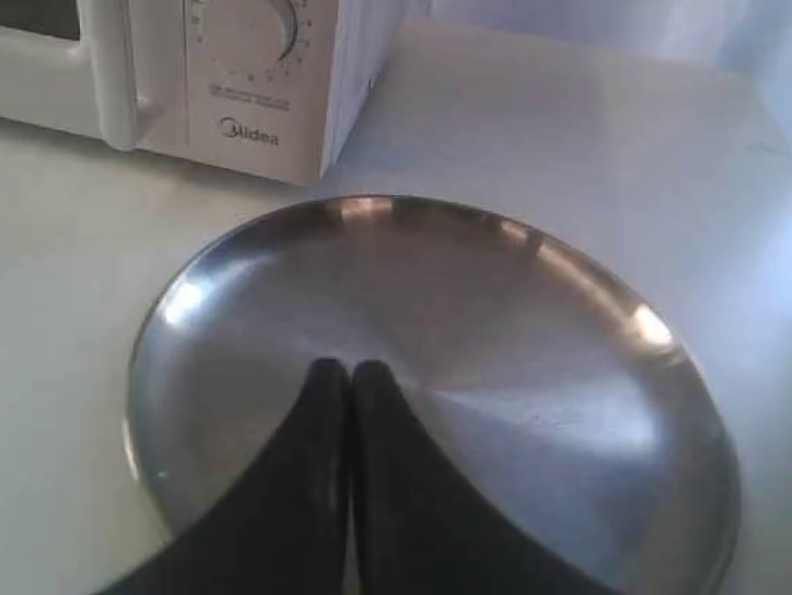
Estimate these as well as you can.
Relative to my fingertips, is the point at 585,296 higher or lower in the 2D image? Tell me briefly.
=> The point at 585,296 is higher in the 2D image.
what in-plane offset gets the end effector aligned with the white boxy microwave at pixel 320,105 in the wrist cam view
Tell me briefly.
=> Just 12 mm left and 4 mm up.
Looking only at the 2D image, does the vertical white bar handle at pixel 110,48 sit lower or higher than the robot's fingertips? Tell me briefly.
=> The vertical white bar handle at pixel 110,48 is higher in the 2D image.
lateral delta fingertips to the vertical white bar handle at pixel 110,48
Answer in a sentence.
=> I'd say 123 mm left.
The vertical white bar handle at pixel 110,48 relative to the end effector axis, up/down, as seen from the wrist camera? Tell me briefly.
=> 35 mm up.
